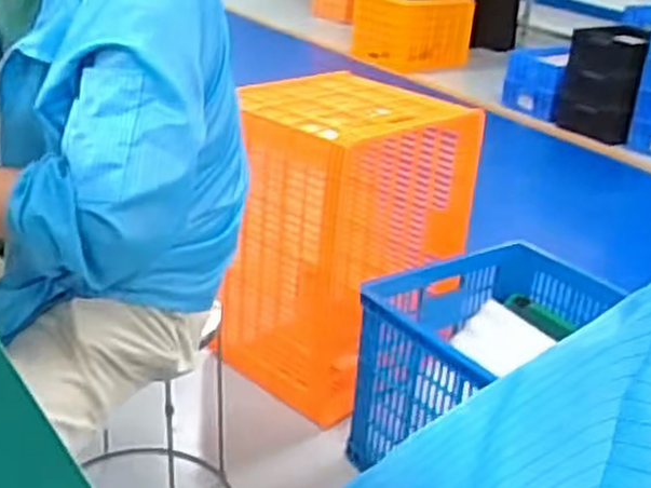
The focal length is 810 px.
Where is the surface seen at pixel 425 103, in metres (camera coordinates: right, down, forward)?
(0.208, -0.292, 1.679)

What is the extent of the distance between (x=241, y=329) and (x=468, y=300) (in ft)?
1.776

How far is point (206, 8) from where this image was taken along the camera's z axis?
896 millimetres

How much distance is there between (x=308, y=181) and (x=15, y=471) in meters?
1.069

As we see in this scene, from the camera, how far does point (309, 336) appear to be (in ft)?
5.462

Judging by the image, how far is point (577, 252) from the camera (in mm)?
2795

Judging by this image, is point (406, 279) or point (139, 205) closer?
point (139, 205)

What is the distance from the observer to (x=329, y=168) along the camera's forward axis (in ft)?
4.927

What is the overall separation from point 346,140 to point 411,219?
1.650 feet

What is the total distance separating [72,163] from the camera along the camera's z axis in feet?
2.693

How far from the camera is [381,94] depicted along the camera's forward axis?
5.762ft

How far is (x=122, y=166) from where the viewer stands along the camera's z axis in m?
0.820

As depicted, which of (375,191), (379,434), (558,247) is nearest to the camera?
(379,434)

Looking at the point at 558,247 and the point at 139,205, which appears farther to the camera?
the point at 558,247

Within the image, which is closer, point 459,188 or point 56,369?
point 56,369

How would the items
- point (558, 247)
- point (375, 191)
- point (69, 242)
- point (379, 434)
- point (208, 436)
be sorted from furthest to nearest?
point (558, 247), point (375, 191), point (208, 436), point (379, 434), point (69, 242)

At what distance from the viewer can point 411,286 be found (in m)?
1.526

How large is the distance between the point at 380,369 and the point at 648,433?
1.301 m

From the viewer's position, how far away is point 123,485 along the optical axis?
1491 millimetres

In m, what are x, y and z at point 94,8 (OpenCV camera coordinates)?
(-0.233, -0.238, 0.826)

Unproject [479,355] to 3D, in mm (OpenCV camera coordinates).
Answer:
(302, 219, 1583)

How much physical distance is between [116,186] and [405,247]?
1246mm

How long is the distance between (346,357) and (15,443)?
1.347 meters
